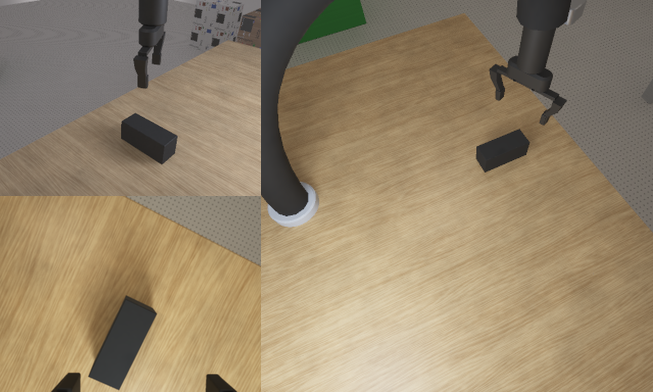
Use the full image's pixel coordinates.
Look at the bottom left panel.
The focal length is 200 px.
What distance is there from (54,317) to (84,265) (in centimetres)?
7.9

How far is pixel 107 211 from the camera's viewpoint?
0.847ft

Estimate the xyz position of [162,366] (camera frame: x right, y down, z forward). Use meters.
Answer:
(0.043, 0.099, 0.277)

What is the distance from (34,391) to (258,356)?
12.23 inches

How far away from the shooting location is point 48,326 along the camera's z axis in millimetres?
271

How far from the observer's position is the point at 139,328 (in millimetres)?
228

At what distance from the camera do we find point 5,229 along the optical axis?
25.9cm

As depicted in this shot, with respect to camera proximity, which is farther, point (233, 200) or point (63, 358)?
point (233, 200)

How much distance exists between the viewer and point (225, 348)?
276 millimetres

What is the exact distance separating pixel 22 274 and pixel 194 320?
0.232m

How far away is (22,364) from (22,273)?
119 mm

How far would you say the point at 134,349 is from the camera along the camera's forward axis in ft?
0.755

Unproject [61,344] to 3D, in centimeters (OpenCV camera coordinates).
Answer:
(-9.1, 6.7, 27.3)

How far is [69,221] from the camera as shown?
259 mm

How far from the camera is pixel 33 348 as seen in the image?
273 millimetres

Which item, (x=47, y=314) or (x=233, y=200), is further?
(x=233, y=200)
